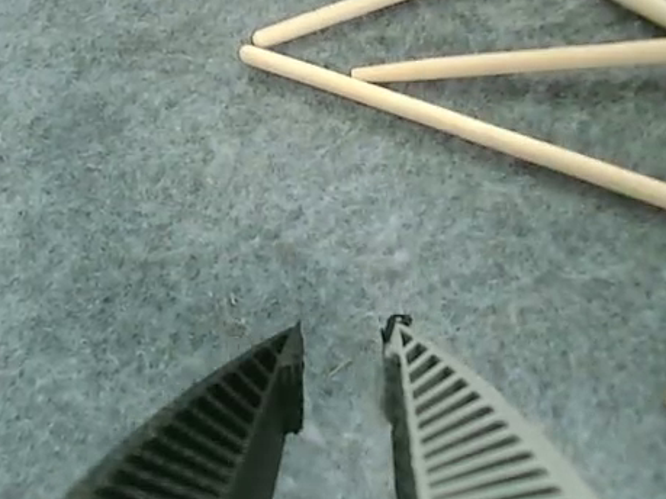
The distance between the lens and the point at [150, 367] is 0.18 metres.
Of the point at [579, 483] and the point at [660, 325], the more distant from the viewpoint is the point at [660, 325].
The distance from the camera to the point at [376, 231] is 0.18 metres.
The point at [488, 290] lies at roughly 0.17 metres from the camera.
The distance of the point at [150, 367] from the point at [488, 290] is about 0.09 metres.
